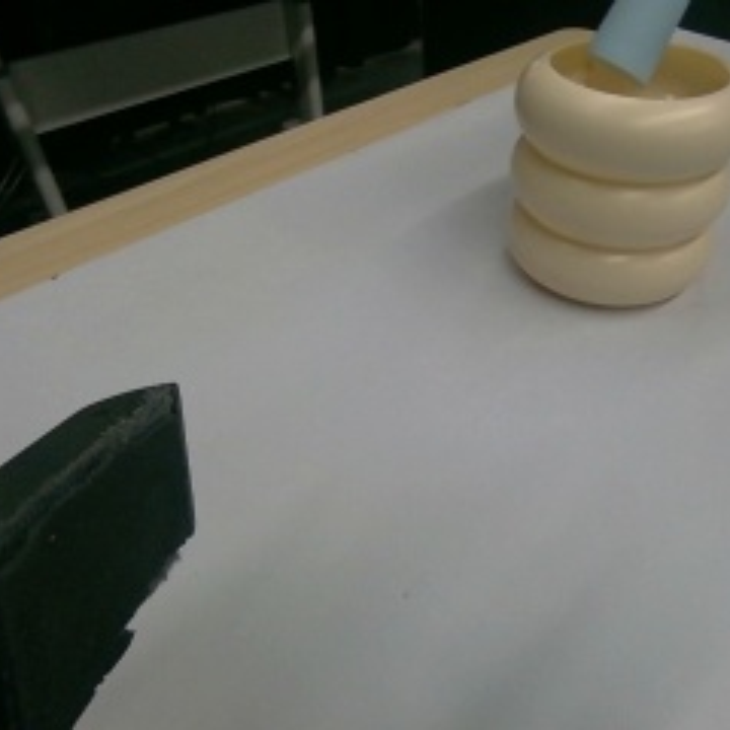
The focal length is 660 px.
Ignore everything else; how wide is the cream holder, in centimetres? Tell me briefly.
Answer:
9.5 centimeters wide.
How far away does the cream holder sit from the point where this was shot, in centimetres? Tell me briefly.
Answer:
26.2 centimeters or so.
